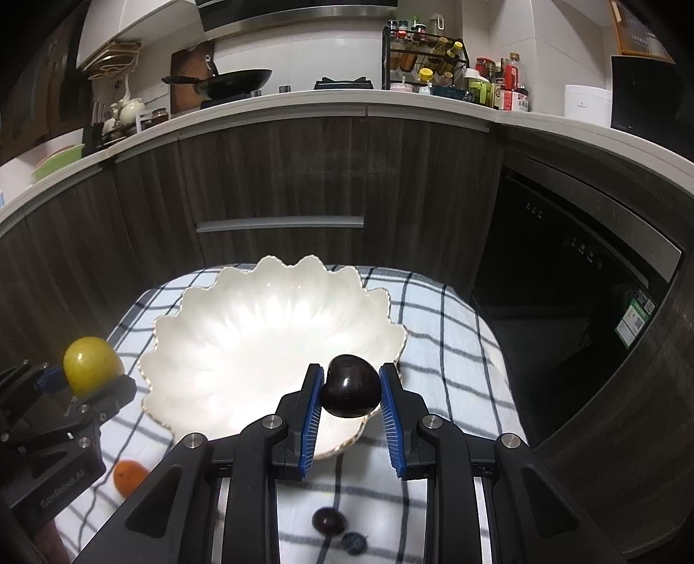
[request] If I'm looking through this camera, how far away is the spot at column 505, row 166? Tell me briefly.
[reply] Roughly 597 millimetres from the viewpoint.
[request] If I'm looking through this camera, how far away is the spot at column 429, row 137? Tell me briefly.
[reply] Roughly 627 millimetres from the viewpoint.
[request] If I'm looking through this camera, how far away is the spot at column 401, row 293? Tell me briefly.
[reply] Roughly 406 millimetres from the viewpoint.
[request] If I'm looking through this camera, how far away is the spot at column 297, row 129? Tell me briefly.
[reply] Roughly 625 millimetres from the viewpoint.
[request] If I'm looking through this camera, how far away is the spot at column 339, row 296? Tell me briefly.
[reply] Roughly 342 millimetres from the viewpoint.
[request] If I'm looking through this camera, how far away is the spot at column 537, row 393? Tell me briefly.
[reply] Roughly 489 millimetres from the viewpoint.
